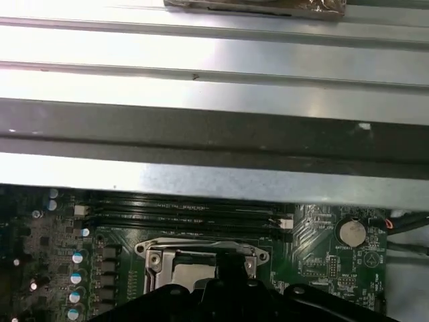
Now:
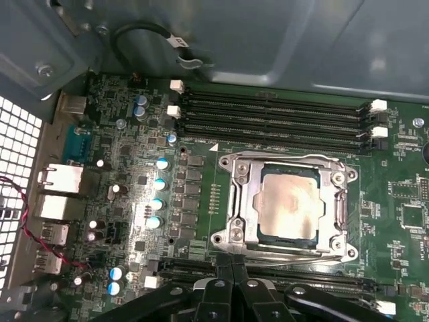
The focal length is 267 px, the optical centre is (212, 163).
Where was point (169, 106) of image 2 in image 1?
[76, 207]
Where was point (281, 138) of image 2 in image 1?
[194, 225]
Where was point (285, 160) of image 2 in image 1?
[196, 248]
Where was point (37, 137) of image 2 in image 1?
out of view
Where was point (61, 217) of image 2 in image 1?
out of view
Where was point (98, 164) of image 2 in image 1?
[15, 262]
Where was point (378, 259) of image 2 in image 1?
out of view
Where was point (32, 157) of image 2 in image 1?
out of view
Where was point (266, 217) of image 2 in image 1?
hidden
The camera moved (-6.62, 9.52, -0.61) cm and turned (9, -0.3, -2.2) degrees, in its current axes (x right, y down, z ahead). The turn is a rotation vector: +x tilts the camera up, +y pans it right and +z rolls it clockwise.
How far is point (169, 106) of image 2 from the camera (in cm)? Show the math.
In image 1: (76, 207)
Lens distortion: small
With the camera's turn undone = (76, 207) rotated by (-9, 0.3, 2.2) degrees = (70, 246)
Parallax in y = 246 − 106 = 140 px
Pixels from centre = 246 − 163 = 83 px
Depth = (focal length × move down − pixels from centre × move ahead) / parallax = (267 × 9.52 − 83 × (-0.61)) / 140 = (2541.84 − (-50.63)) / 140 = 2592.47 / 140 = 18.5 cm
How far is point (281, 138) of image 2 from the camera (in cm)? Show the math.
In image 1: (194, 225)
Lens distortion: small
With the camera's turn undone = (194, 225) rotated by (-9, 0.3, 2.2) degrees = (191, 270)
Parallax in y = 270 − 138 = 132 px
Pixels from centre = 270 − 163 = 107 px
Depth = (focal length × move down − pixels from centre × move ahead) / parallax = (267 × 9.52 − 107 × (-0.61)) / 132 = (2541.84 − (-65.27)) / 132 = 2607.11 / 132 = 19.8 cm
